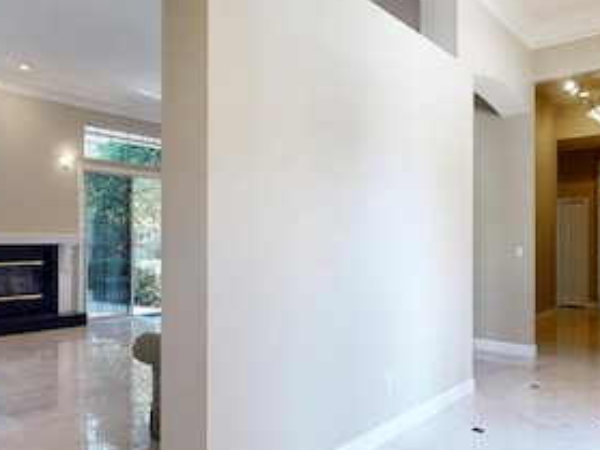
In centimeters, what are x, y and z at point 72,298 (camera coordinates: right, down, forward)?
(-346, 111, 796)

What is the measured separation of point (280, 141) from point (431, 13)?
108 inches

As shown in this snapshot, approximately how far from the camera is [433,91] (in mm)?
4193

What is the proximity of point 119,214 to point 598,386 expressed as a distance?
7127mm

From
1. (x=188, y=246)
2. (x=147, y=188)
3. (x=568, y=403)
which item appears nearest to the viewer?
(x=188, y=246)

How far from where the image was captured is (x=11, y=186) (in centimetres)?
734

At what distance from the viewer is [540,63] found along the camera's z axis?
6091mm

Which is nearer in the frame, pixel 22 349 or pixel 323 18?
pixel 323 18

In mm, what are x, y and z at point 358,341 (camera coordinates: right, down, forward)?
(349, 713, 3276)

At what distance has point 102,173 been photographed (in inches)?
335

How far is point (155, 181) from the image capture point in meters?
9.30

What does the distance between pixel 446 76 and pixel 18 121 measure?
5950mm

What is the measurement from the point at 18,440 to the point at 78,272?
16.2 feet

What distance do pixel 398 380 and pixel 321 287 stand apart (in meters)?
1.16

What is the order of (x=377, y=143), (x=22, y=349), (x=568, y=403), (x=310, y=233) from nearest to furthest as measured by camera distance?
(x=310, y=233) → (x=377, y=143) → (x=568, y=403) → (x=22, y=349)

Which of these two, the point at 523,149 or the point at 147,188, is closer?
the point at 523,149

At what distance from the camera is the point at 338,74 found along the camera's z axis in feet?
10.4

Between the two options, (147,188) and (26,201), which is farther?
(147,188)

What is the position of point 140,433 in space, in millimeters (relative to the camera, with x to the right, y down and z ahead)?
(-1095, 1432, 3603)

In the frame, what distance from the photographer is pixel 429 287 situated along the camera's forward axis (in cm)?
405

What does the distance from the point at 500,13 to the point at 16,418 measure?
5.53 meters

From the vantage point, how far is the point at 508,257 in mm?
6298

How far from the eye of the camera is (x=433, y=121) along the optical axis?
4.18 m
